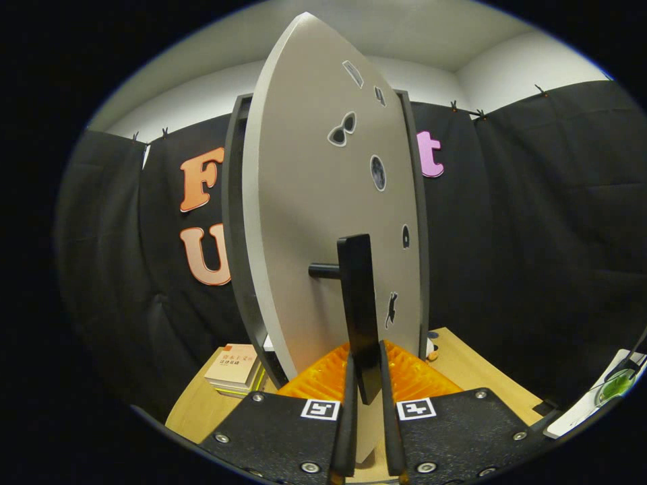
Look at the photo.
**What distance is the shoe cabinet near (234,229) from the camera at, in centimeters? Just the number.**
39.3

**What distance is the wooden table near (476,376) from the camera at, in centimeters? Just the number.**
46.5

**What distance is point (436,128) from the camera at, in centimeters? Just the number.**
87.1

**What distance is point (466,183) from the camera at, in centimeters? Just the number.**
88.3

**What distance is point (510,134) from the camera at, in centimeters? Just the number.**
67.6

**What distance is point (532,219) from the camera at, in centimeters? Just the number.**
67.6

